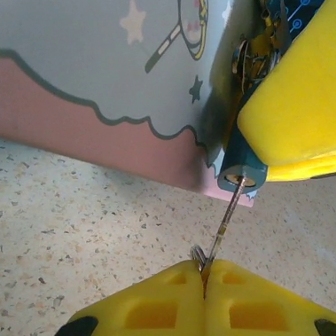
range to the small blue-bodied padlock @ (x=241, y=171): 8 centimeters
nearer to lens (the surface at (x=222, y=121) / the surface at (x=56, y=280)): the surface at (x=222, y=121)
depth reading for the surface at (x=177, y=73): 7 centimeters
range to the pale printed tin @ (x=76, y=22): 5 centimeters
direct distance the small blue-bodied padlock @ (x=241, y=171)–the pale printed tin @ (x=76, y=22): 5 centimeters
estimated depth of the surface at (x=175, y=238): 23 centimeters
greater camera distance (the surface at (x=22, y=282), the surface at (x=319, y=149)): the surface at (x=22, y=282)
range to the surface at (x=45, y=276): 17 centimeters
